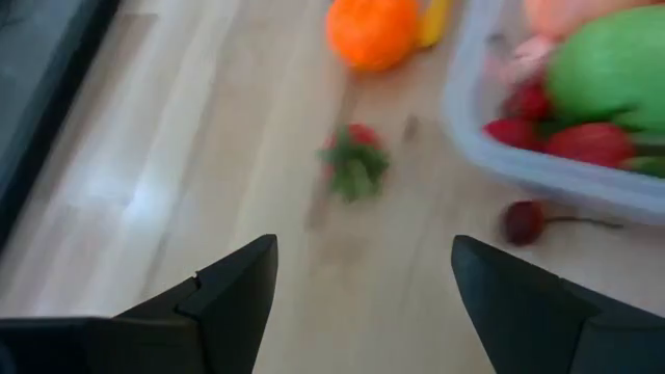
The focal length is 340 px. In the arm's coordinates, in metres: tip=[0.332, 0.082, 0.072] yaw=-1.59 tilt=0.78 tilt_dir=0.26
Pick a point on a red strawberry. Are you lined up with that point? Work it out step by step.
Red strawberry: at (594, 143)
Where the gripper would land, going straight down: (392, 278)
Gap right in the image: about 0.091 m
Gap up in the image: about 0.046 m
Image right, in the arm's axes = (cos(yaw), sin(yaw)) = (cos(-1.59), sin(-1.59)) = (-0.019, -1.000)
Image up, in the arm's axes = (-sin(yaw), cos(yaw)) = (1.000, -0.019)
Move = gap right * image right + gap up * image up = 0.091 * (-0.019, -1.000) + 0.046 * (1.000, -0.019) = (0.044, -0.092) m
Goal = tip + move = (0.332, 0.082) + (0.044, -0.092) = (0.376, -0.010) m
Length of the move = sqrt(0.044^2 + (-0.092)^2) = 0.102 m
Lined up (within 0.02 m)? 0.102 >= 0.02, so no
